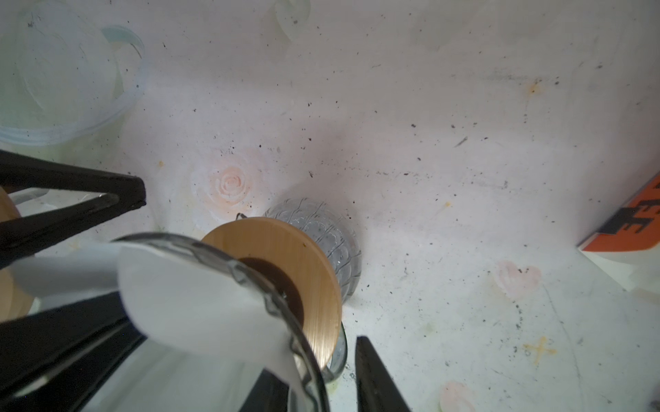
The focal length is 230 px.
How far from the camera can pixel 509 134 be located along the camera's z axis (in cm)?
19.0

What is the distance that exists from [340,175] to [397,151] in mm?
55

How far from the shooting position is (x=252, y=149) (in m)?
0.236

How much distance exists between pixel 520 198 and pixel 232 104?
10.90 inches

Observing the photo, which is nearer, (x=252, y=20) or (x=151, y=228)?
(x=252, y=20)

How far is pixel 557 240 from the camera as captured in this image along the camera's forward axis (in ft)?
0.641

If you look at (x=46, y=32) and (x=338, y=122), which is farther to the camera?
(x=46, y=32)

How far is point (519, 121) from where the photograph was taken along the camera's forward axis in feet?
0.616

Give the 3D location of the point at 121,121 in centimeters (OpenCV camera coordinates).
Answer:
(-22.8, -10.3, 26.1)

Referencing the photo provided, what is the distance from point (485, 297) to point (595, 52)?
196mm

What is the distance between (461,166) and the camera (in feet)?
0.659

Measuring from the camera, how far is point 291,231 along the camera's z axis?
0.126 m

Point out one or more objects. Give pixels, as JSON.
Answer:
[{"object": "clear plastic tub", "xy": [64, 81]}, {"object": "white paper coffee filter", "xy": [196, 296]}]

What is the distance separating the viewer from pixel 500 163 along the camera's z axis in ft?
0.639

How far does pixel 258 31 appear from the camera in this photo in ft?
0.712

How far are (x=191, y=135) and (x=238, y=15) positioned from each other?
117mm

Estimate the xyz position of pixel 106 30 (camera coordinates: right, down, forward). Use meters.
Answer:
(-0.231, -0.188, 0.248)
